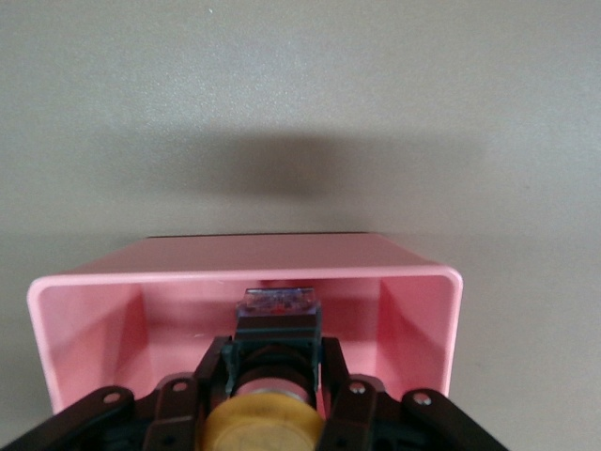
Taking depth into account, what's the distance between pixel 483,161 and the yellow button seen at 264,427 in m? Round it.
Answer: 0.17 m
Camera-to-pixel 483,161 range in m? Round it.
Answer: 0.19 m
Not the pixel distance, the real one: how far is pixel 352,346 from pixel 470,310 in m? Round it.
Answer: 0.07 m
Tell me the distance from the camera to the yellow button seen at 264,427. (in m) Round it.
Answer: 0.10 m
How far into the scene is pixel 439,201, counting from the camera in m? Round it.
Answer: 0.20 m
